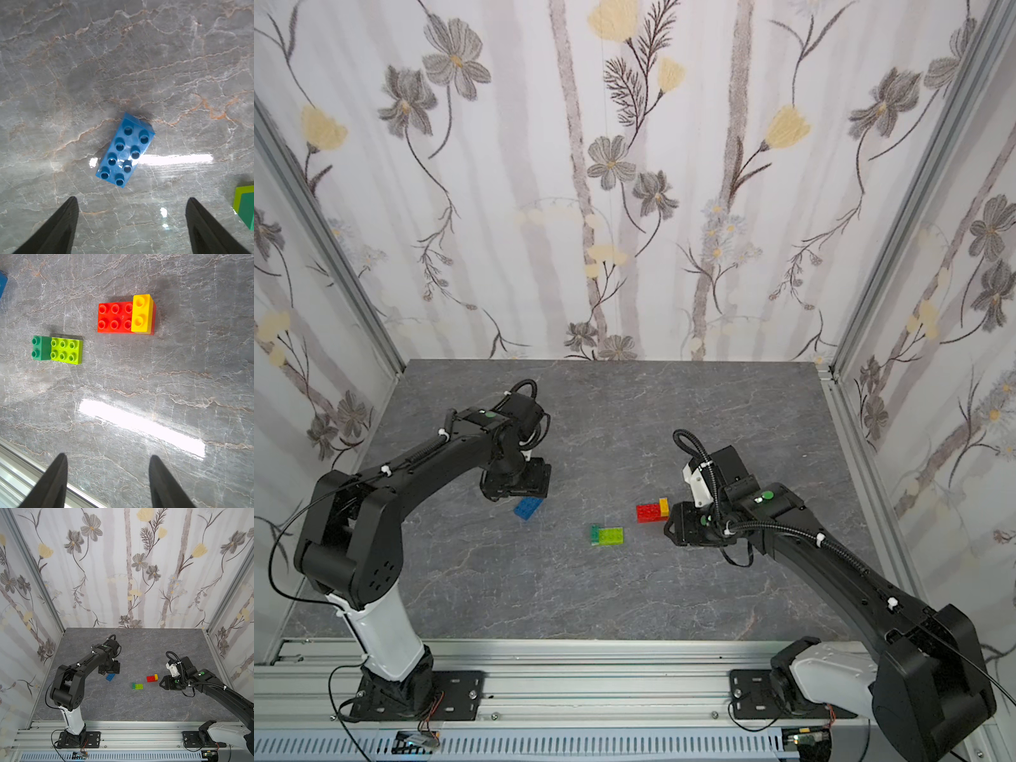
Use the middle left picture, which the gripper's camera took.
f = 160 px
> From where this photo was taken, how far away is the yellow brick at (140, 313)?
15.2 cm.
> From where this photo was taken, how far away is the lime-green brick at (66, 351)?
22.7 cm.
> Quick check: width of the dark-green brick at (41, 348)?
2.5 cm.
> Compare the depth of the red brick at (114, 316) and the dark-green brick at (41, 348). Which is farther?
The dark-green brick.
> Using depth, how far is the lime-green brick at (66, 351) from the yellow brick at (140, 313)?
11.7 cm.
